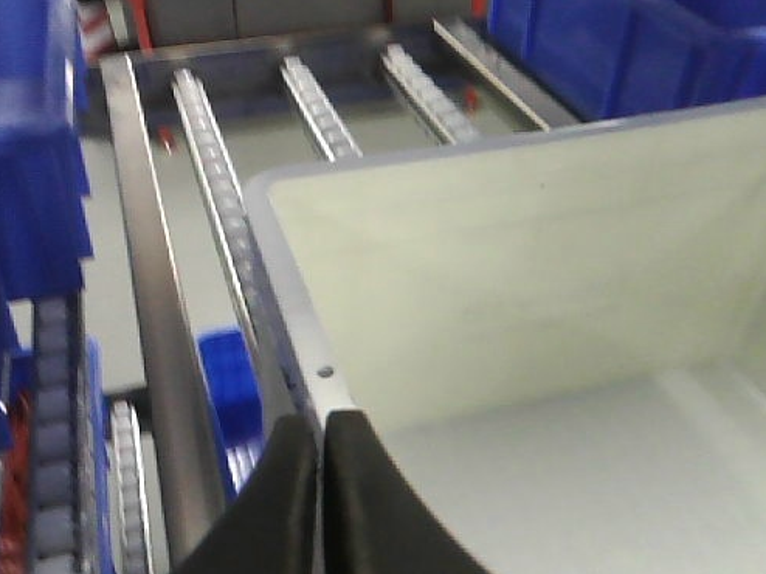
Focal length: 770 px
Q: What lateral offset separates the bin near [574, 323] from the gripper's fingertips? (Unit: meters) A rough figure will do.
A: 0.17m right
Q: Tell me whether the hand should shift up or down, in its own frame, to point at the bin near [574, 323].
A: down
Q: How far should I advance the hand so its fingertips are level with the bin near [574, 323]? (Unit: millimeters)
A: 358mm
